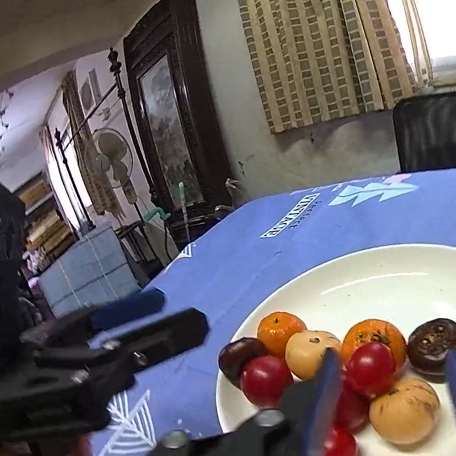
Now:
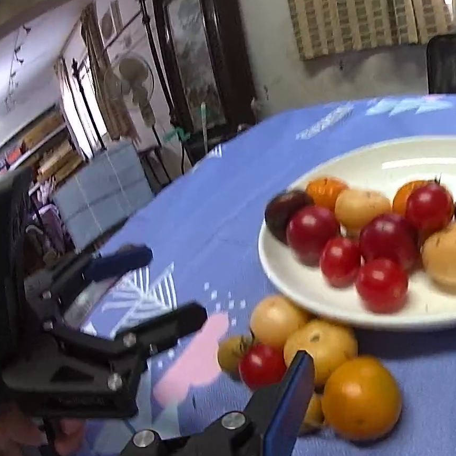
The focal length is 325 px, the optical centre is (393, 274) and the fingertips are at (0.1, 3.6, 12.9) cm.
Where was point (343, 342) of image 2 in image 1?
out of view
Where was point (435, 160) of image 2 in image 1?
[396, 274]
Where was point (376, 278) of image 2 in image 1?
[324, 445]
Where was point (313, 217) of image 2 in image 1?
[264, 371]
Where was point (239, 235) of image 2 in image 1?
[206, 364]
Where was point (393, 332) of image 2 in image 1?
out of view
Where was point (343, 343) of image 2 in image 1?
out of view
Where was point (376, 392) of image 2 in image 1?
out of view
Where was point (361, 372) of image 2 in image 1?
out of view
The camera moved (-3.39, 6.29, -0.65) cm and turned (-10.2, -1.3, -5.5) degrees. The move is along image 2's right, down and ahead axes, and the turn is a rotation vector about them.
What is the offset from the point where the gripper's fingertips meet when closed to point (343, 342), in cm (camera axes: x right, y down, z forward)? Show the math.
In image 1: out of view, so can't triangulate
Estimated depth: about 16.8 cm
Right of the camera = (x - centre x) * depth / focal length = (343 - 393) * 16.8 / 325 = -2.6 cm
Down from the camera = (y - centre y) * depth / focal length = (342 - 274) * 16.8 / 325 = 3.5 cm
From the fingertips = (right, down, depth) - fingertips = (-2.6, 3.5, 16.8) - (0.1, 3.6, 12.9) = (-2.7, -0.1, 3.9) cm
Between the fingers? no
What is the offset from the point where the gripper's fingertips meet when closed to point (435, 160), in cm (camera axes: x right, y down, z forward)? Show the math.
In image 1: (396, 274)
Lens distortion: too large to triangulate
Estimated depth: about 32.9 cm
Right of the camera: about 4.4 cm
Down from the camera: about -12.2 cm
From the fingertips = (right, down, depth) - fingertips = (4.4, -12.2, 32.9) - (0.1, 3.6, 12.9) = (4.3, -15.8, 20.0) cm
Between the fingers? no
